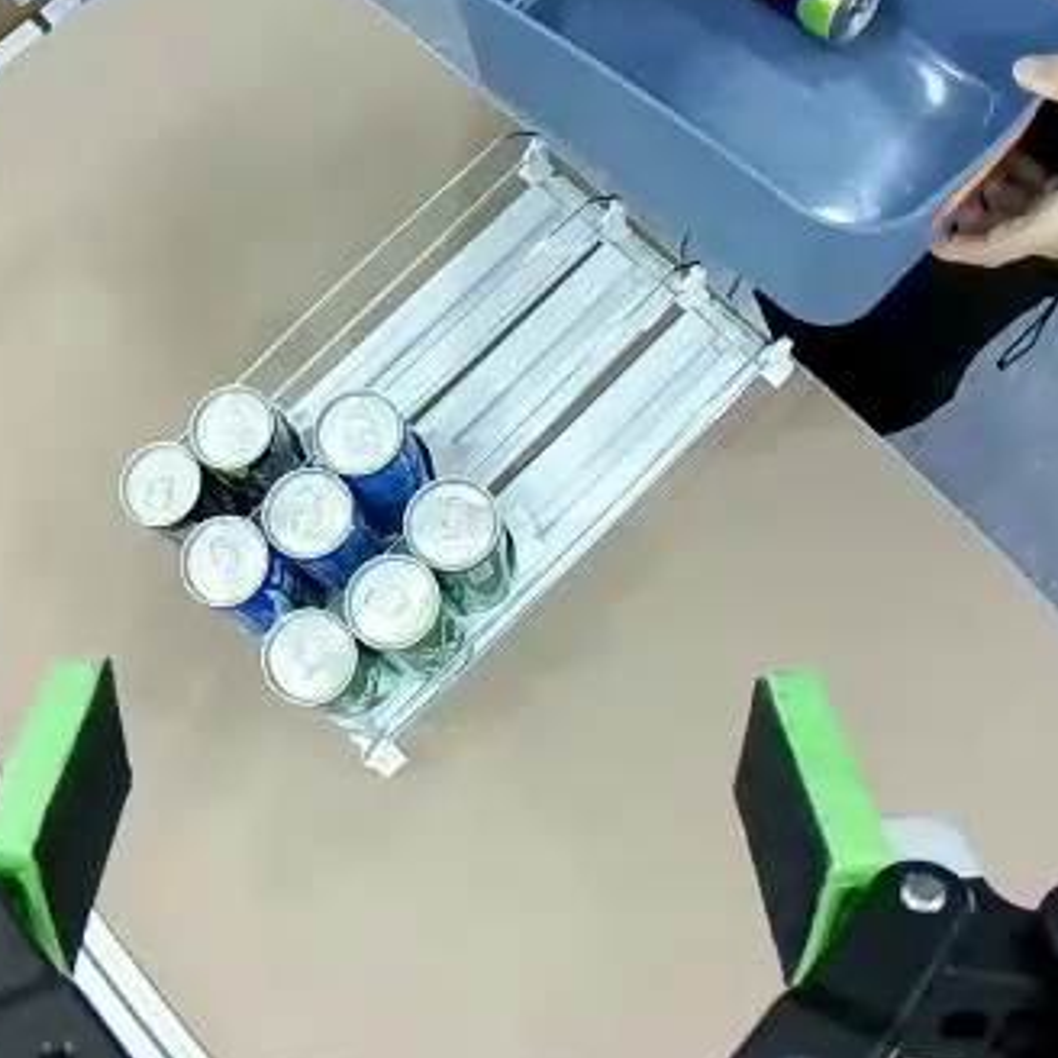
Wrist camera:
Would the gripper, opening to 2 cm, be too small for the black-and-grey can at pixel (456, 530)? (Y/N)

Y

Keeping the blue bin at pixel (856, 143) where it is, which way must the black-and-grey can at pixel (456, 530) be moved to reach it, right or left?

right

Should the green can at pixel (398, 611) go down or up in the frame in order to reach the blue bin at pixel (856, 143)?

up

So in this shot, is the green can at pixel (398, 611) right or left of the blue bin at pixel (856, 143)?

left

Using the blue bin at pixel (856, 143) as the anchor, which vertical direction in the image is the black-and-grey can at pixel (456, 530)? Answer up or down.

down

